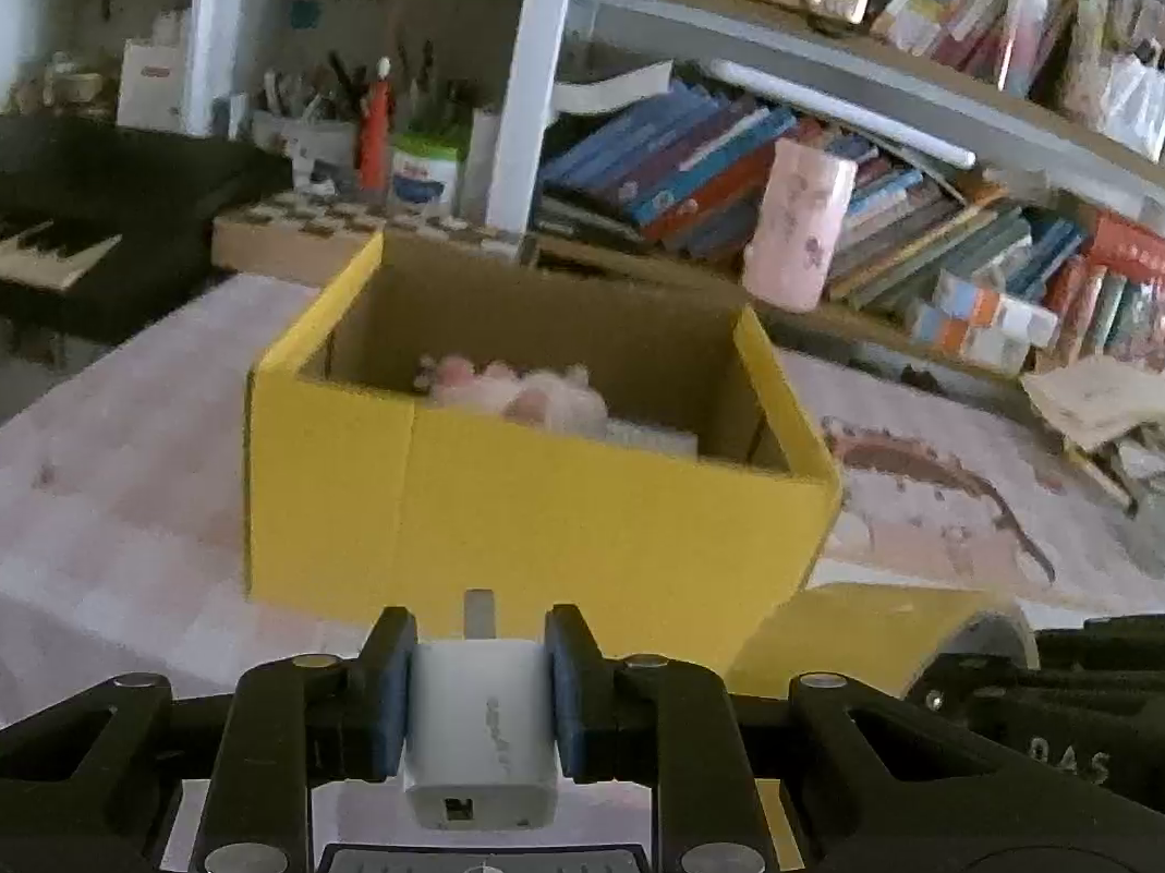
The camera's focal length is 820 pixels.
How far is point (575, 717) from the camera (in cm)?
9.4
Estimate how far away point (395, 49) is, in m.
0.977
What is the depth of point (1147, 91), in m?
0.573
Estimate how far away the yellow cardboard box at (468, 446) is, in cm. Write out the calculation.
True size ≈ 23.2 cm
Edges: (248, 404), (833, 517)
Size in pixels = sqrt((833 - 248)^2 + (517 - 404)^2) = 596 px
Depth = focal length * true size / size in pixels = 820 * 23.2 / 596 = 31.9 cm
